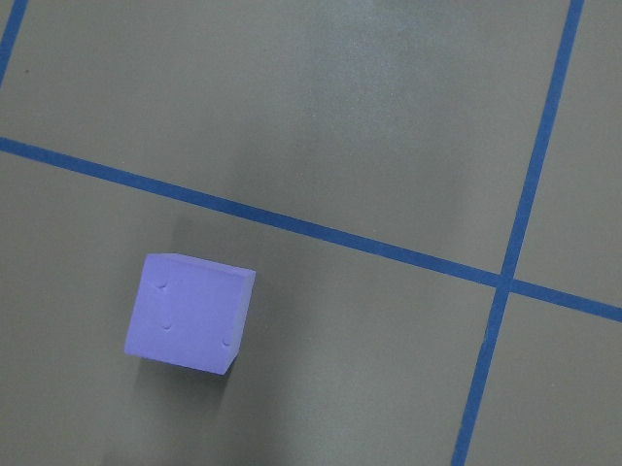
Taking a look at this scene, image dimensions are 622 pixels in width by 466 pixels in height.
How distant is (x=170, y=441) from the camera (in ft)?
1.048

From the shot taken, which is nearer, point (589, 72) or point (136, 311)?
point (136, 311)

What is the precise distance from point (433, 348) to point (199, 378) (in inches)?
6.72

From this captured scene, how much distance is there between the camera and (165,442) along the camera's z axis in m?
0.319

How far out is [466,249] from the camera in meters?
0.330

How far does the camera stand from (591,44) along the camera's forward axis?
0.338 m

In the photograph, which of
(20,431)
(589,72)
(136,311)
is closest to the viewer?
(136,311)

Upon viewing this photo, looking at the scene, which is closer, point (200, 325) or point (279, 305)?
point (200, 325)

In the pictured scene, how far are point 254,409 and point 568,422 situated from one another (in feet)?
0.751

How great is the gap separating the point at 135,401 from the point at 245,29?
0.283 m

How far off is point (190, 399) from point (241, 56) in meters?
0.253

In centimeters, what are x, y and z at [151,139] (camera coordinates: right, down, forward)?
(-11.7, -6.8, 32.8)

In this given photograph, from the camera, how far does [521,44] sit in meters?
0.337

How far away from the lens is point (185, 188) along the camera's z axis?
1.075 ft

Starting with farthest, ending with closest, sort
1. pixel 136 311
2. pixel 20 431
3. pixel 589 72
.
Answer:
1. pixel 589 72
2. pixel 20 431
3. pixel 136 311

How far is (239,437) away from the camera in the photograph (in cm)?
32.1

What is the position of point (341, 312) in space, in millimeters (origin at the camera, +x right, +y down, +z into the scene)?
(22, 59, 326)

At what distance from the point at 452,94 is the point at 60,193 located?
11.70 inches

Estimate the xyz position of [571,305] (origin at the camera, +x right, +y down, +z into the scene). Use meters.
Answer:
(0.192, 0.055, 0.330)

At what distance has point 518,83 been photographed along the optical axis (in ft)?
1.102

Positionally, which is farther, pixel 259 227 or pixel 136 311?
pixel 259 227

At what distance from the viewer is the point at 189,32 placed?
332 millimetres

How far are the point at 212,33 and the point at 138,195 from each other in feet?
0.433
